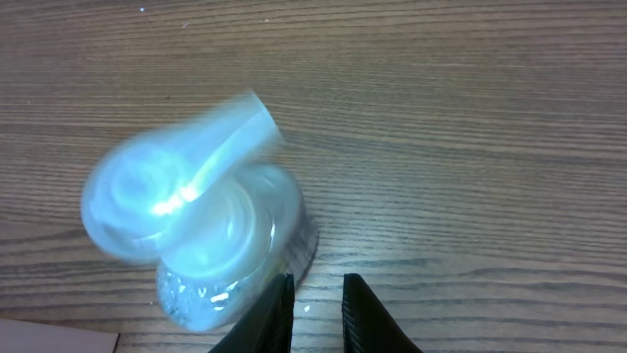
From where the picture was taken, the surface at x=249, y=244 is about 13.8 centimetres away.
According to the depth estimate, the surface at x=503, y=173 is 24.5 centimetres from the camera.
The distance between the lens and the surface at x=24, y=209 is 26.9 centimetres.
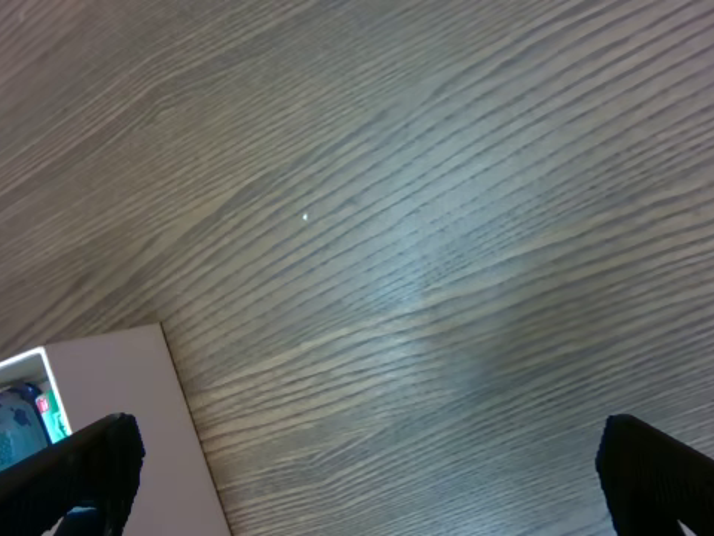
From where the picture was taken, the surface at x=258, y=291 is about 34.5 centimetres away.
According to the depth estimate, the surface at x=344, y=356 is 32.9 centimetres from the camera.
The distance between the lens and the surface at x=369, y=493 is 32.7 centimetres.
